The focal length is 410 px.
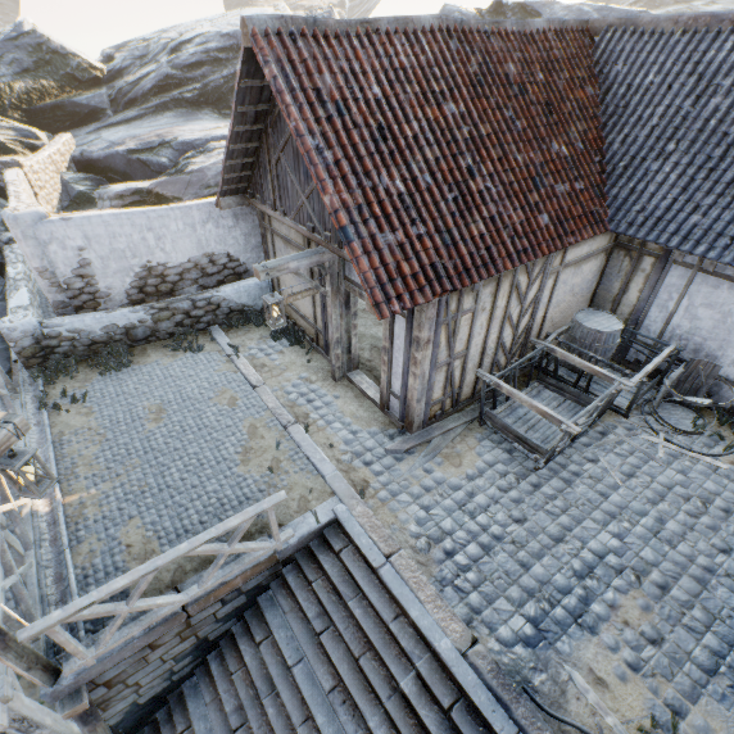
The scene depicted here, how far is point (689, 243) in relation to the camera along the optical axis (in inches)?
277

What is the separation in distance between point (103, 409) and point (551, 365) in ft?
31.5

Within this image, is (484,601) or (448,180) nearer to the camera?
(484,601)

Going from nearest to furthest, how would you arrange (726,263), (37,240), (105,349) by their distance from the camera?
(726,263) → (37,240) → (105,349)

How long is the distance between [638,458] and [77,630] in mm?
8939

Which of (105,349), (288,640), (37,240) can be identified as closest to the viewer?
(288,640)

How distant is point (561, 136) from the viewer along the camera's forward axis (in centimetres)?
788

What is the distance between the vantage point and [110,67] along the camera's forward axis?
20710mm

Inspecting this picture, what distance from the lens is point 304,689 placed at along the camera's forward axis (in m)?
5.49

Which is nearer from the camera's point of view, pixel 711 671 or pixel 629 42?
pixel 711 671

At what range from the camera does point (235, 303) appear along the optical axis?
1056 cm

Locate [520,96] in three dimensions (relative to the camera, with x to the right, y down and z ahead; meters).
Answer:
(2.76, -4.88, 7.64)

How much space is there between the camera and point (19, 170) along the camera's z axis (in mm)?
11806

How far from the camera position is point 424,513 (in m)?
6.44

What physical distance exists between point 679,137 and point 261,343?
9.21 m

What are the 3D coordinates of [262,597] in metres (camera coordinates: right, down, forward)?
(-1.68, 3.68, 6.42)

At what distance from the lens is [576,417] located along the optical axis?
668 cm

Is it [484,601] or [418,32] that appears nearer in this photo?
[484,601]

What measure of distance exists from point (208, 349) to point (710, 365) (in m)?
10.4

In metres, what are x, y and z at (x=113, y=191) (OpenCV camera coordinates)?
(-7.97, -5.49, 12.72)

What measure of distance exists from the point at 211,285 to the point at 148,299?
1.54m

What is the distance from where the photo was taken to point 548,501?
6.66 metres

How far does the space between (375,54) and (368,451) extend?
637 cm
